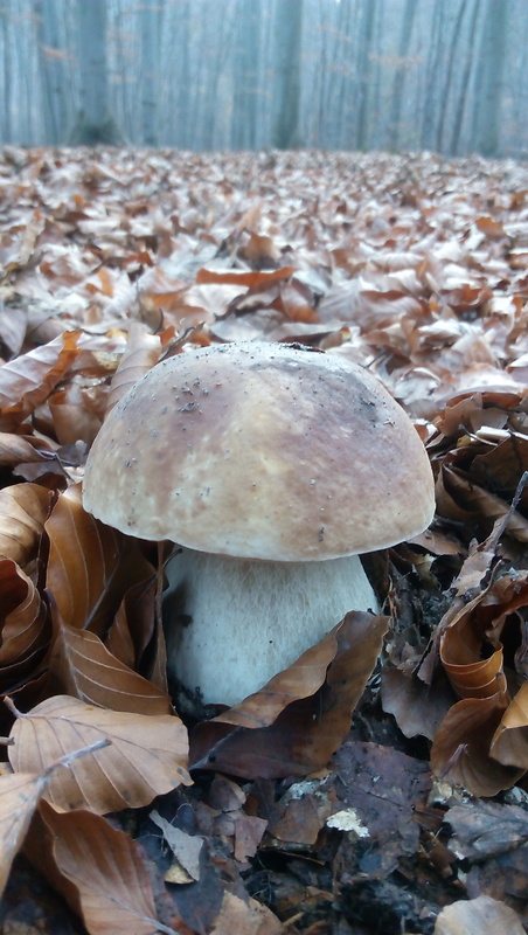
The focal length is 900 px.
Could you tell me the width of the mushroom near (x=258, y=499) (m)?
Somewhere near 0.113 m.
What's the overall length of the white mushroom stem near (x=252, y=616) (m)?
It measures roughly 0.072 m.
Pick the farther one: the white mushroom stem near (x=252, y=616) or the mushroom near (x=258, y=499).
The white mushroom stem is farther.
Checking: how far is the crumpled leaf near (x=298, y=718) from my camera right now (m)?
About 0.289 m from the camera.
